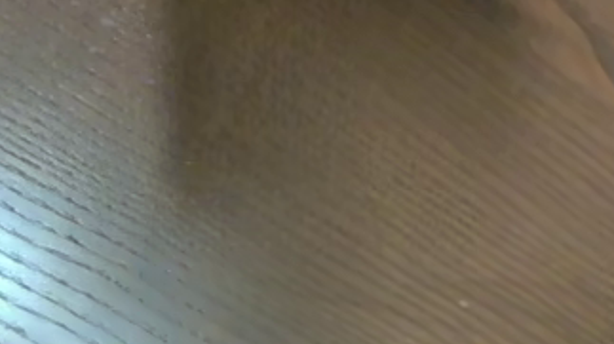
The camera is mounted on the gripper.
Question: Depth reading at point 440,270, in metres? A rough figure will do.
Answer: 0.22 metres

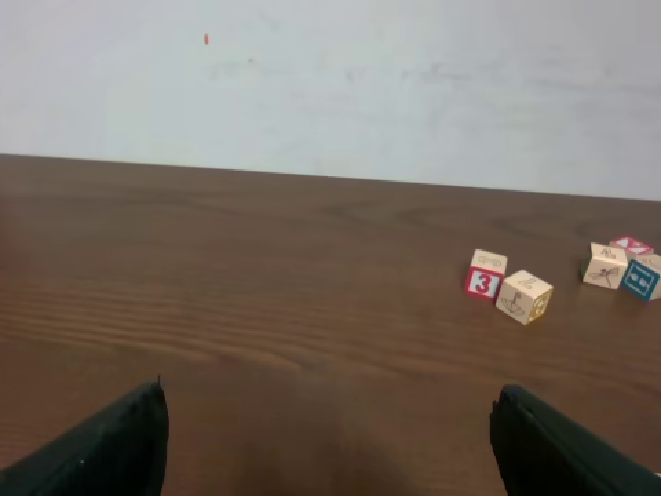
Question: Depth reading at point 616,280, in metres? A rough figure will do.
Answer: 0.40 metres

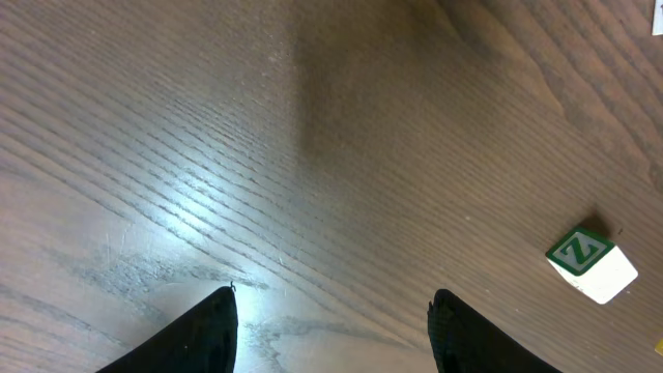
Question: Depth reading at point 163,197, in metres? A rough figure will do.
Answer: 0.18 metres

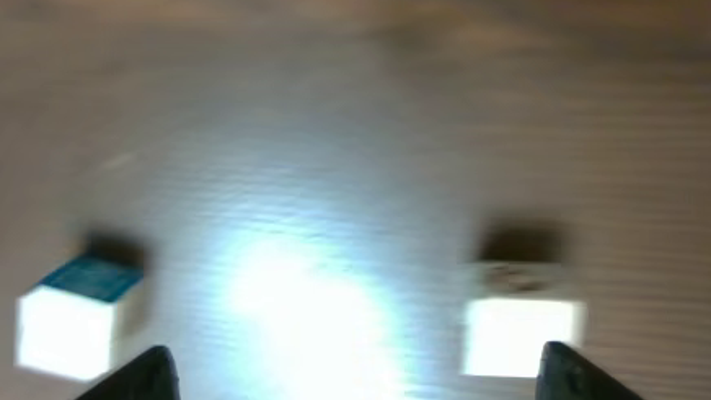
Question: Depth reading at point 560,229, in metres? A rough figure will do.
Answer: 0.19 metres

